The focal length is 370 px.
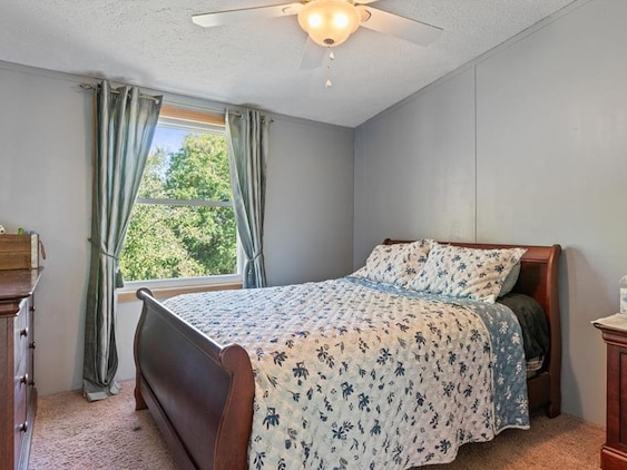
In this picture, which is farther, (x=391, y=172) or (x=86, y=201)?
(x=391, y=172)

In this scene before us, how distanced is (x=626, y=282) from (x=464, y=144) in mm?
1503

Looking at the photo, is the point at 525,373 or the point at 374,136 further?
the point at 374,136

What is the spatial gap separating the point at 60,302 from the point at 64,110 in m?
1.45

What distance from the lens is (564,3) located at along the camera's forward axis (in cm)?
220

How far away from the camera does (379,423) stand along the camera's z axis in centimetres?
155

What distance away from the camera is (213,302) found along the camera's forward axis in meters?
2.35

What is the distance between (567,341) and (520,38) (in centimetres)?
204

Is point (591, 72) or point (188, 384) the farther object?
point (591, 72)

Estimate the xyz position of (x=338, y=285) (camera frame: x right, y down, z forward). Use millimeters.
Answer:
(195, 399, 2919)

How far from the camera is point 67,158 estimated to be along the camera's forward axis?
290 cm

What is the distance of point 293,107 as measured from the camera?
12.0 feet

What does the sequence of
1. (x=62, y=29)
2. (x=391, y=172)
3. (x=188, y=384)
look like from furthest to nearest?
1. (x=391, y=172)
2. (x=62, y=29)
3. (x=188, y=384)

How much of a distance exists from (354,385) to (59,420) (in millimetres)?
2076

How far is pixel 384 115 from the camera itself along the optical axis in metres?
3.84

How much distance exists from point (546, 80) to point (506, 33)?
42cm

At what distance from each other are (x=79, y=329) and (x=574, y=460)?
10.9ft

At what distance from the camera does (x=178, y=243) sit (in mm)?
3430

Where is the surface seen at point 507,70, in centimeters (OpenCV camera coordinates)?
(139, -118, 262)

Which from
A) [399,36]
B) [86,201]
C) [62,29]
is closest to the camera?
[399,36]

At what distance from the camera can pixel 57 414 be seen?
8.19 feet

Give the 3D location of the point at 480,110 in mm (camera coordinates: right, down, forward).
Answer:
(1290, -958, 2818)

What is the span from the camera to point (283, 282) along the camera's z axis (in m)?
3.85
